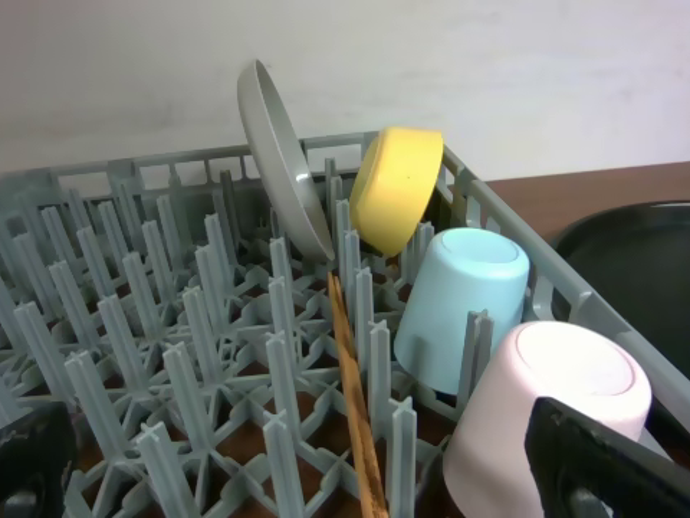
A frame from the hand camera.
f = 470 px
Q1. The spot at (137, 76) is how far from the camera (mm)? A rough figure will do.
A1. Approximately 525 mm.

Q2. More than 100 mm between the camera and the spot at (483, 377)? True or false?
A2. True.

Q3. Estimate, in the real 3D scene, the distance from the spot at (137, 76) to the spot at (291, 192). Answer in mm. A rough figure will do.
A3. Approximately 328 mm.

